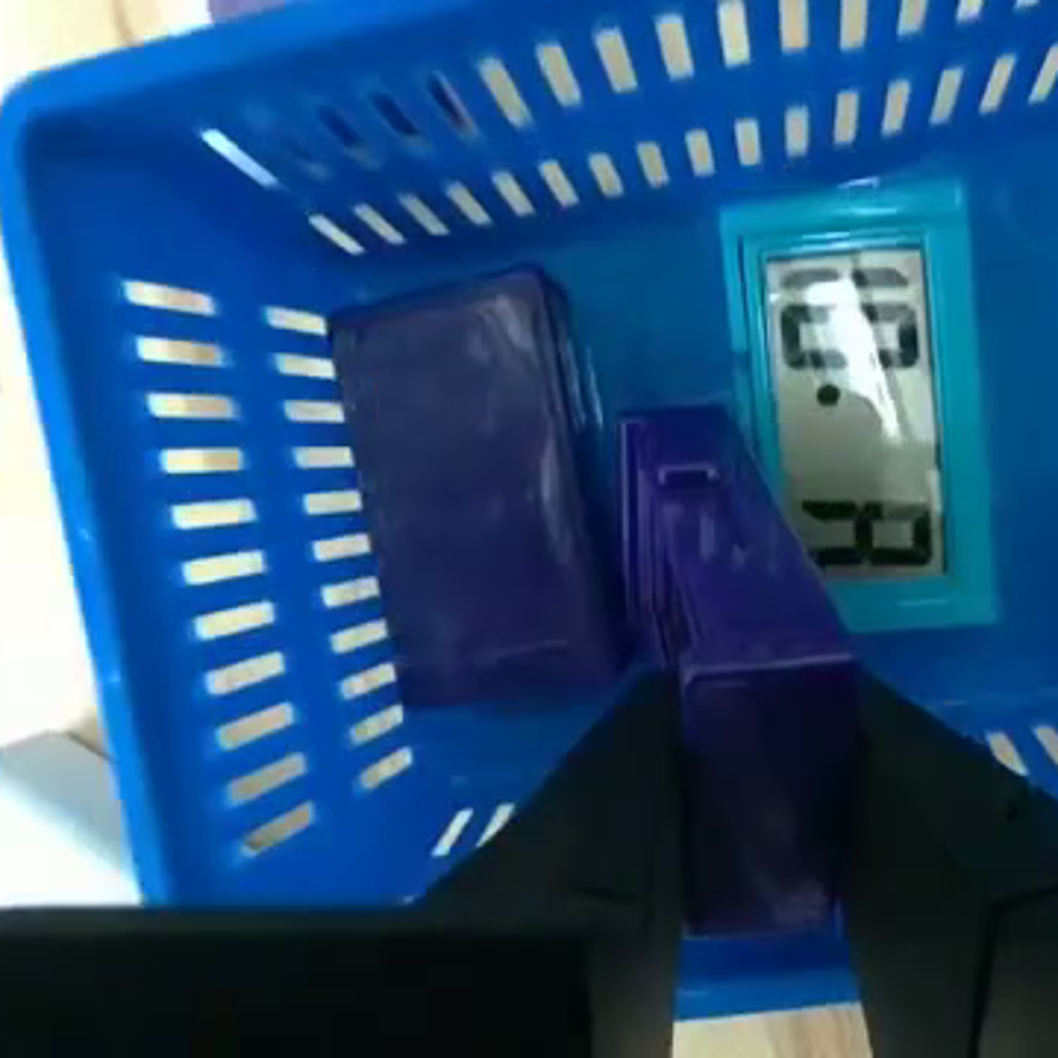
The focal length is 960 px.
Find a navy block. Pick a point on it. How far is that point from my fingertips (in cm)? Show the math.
Where the fingertips would meet: pixel (758, 704), depth ≈ 11.0 cm
Navy block: pixel (733, 601), depth ≈ 8.7 cm
Forward = object depth - fingertip depth = 8.7 - 11.0 = -2.3 cm
Right of the fingertips ≈ -0.4 cm
Down from the fingertips ≈ -1.3 cm
Total distance = sqrt(forward^2 + right^2 + down^2) = sqrt((-2.3)^2 + (-0.4)^2 + (-1.3)^2) = 2.7 cm
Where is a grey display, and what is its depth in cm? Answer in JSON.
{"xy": [853, 398], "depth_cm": 13.4}
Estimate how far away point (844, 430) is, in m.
0.134
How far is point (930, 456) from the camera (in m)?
0.133
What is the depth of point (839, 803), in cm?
8.6
